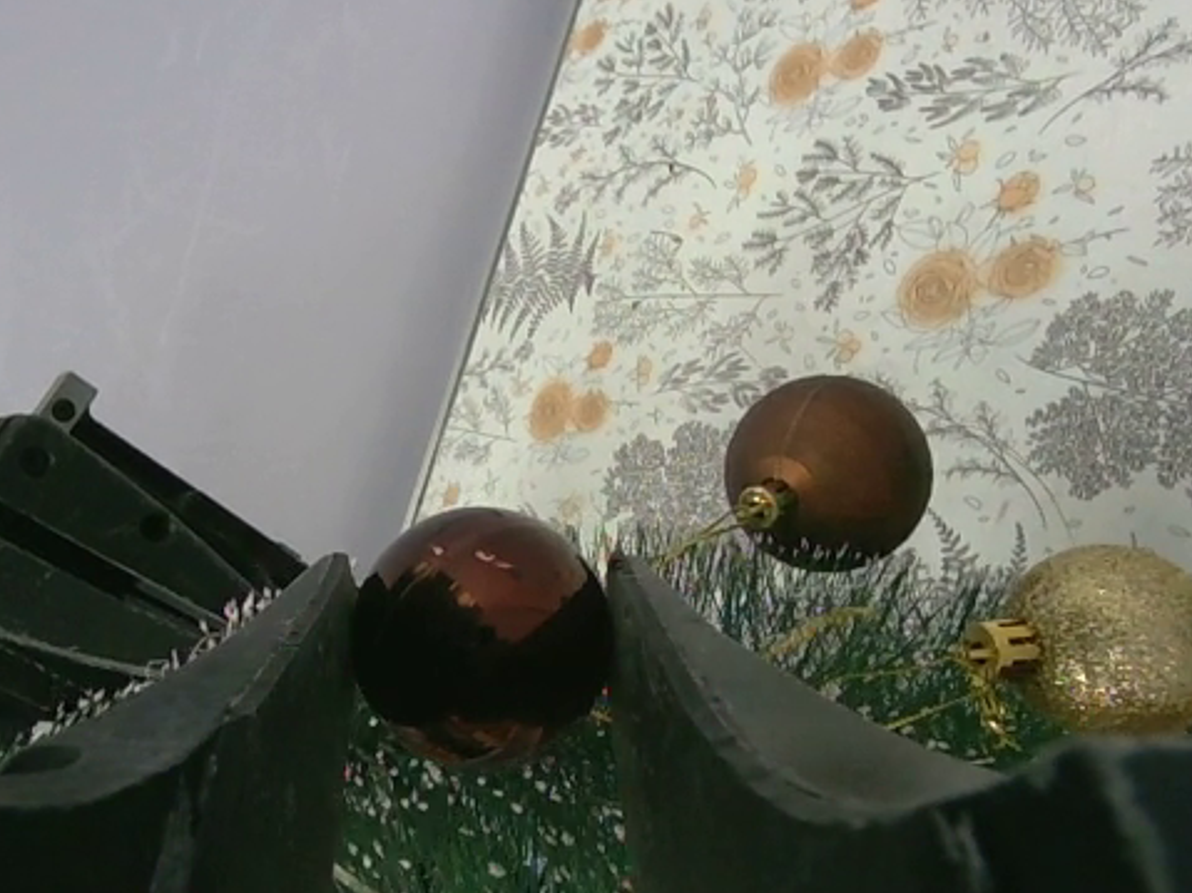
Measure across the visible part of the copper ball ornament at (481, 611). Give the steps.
Real span ≈ 3.4 cm
Endpoints: (481, 508), (481, 759)
Apparent span = 759 - 508 = 251 px
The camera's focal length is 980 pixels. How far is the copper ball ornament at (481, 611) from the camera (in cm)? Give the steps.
Distance from the camera = focal length × real span / apparent span = 980 × 3.4 / 251 = 13.3 cm
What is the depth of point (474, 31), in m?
0.816
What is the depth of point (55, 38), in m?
0.646
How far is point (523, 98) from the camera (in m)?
0.855
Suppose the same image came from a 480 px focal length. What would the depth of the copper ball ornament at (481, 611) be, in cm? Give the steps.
Distance from the camera = focal length × real span / apparent span = 480 × 3.4 / 251 = 6.5 cm
